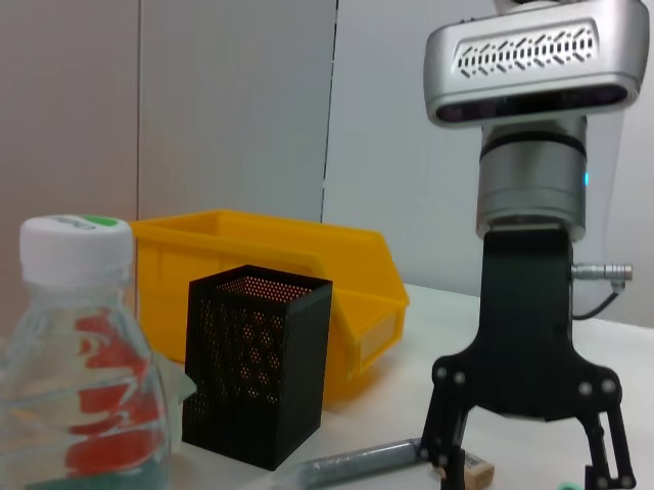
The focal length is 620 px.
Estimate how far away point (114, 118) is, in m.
0.561
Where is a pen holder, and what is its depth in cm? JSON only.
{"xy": [258, 329], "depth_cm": 37.7}
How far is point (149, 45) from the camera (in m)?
0.586
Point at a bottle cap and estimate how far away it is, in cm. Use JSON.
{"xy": [68, 250], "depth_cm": 17.9}
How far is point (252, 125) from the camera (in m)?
0.757
